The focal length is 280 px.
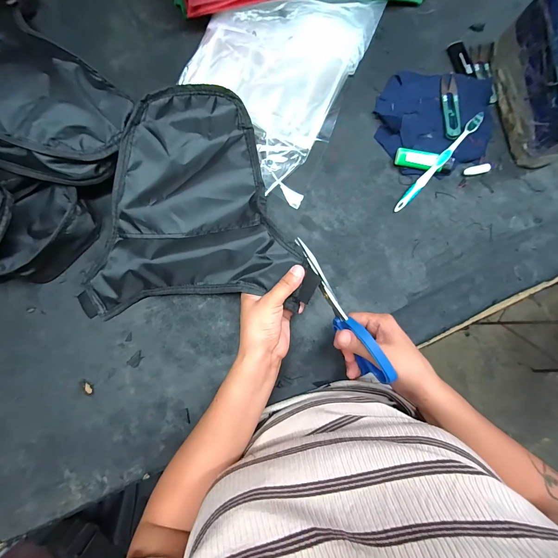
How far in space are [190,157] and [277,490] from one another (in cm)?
38.2

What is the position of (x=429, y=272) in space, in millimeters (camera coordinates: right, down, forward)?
(216, -10, 399)

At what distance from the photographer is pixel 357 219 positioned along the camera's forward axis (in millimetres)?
408

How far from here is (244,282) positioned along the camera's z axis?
0.330 metres

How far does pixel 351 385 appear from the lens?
35.9 cm

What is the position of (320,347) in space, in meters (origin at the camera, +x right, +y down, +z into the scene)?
(0.057, 0.095, 0.386)

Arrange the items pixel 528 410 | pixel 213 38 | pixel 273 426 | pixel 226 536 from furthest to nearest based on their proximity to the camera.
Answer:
1. pixel 528 410
2. pixel 213 38
3. pixel 273 426
4. pixel 226 536

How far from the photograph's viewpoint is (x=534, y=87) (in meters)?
0.375

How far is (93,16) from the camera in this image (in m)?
0.432

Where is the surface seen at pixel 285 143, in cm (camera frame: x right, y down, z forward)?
(0.9, -19.9, 40.9)

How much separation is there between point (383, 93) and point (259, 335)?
1.352 ft

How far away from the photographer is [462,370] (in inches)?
46.39

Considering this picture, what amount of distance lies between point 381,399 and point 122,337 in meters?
0.355

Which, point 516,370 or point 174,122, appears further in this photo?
point 516,370

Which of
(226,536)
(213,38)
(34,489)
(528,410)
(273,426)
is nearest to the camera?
(226,536)

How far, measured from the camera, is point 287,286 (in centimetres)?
30.7

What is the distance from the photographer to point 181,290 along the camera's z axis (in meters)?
0.363

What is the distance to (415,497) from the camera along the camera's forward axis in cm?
18.7

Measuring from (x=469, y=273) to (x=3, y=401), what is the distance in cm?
65.9

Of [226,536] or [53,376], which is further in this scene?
[53,376]

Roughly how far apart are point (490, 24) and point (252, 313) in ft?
1.930

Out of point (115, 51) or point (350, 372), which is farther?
point (115, 51)

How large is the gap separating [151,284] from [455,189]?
45.4 cm
